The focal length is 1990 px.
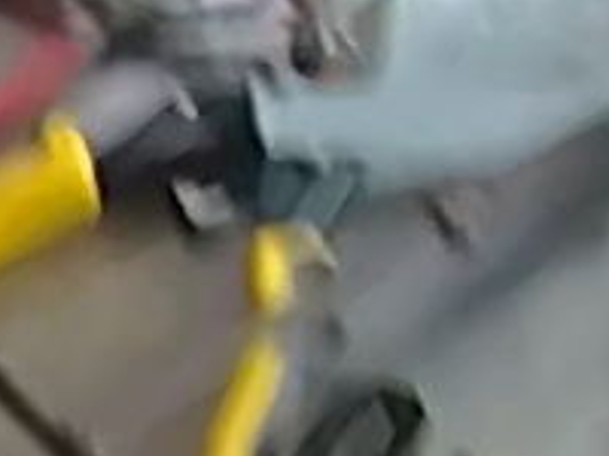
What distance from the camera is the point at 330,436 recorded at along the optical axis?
0.529 metres

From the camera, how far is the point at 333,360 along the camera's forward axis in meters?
0.565

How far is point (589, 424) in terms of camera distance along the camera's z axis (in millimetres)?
555

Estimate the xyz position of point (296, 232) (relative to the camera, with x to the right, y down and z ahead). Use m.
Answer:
(-0.002, 0.001, 0.578)

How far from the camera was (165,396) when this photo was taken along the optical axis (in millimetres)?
526

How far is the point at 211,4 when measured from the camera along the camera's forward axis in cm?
67.9

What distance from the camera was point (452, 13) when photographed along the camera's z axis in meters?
0.735

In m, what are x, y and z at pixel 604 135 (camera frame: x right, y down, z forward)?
(0.095, -0.030, 0.636)

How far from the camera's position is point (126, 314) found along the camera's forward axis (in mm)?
577

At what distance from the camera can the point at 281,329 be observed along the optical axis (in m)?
0.551

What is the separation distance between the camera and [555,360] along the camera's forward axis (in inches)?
22.76
